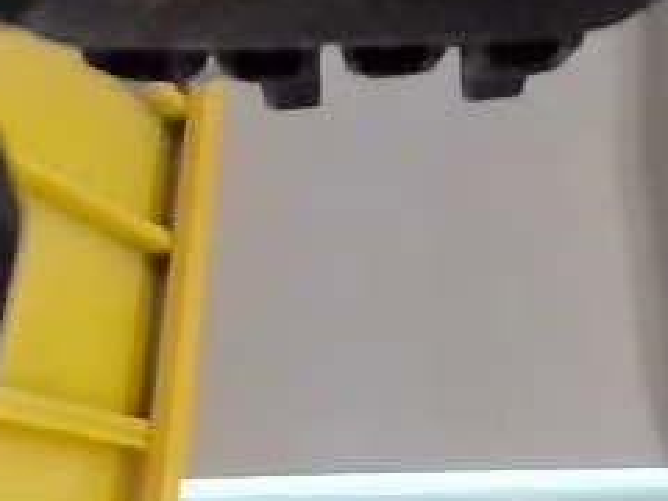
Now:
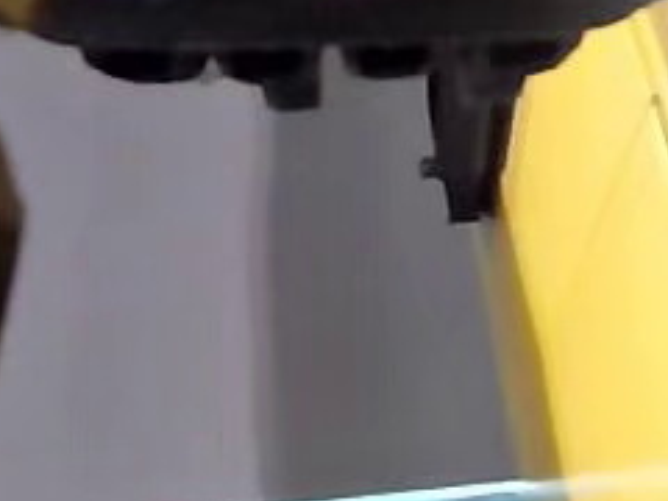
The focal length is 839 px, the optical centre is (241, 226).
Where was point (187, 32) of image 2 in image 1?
on the gripper
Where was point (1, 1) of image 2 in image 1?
on the gripper
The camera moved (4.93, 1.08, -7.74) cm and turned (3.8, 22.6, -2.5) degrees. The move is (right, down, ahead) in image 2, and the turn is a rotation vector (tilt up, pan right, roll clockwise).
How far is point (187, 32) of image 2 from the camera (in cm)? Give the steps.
Same point in image 1: it moves with the camera, so can't triangulate
Depth ≈ 7.7 cm
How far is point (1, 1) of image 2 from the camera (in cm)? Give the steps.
Same point in image 1: it moves with the camera, so can't triangulate
Depth ≈ 6.5 cm
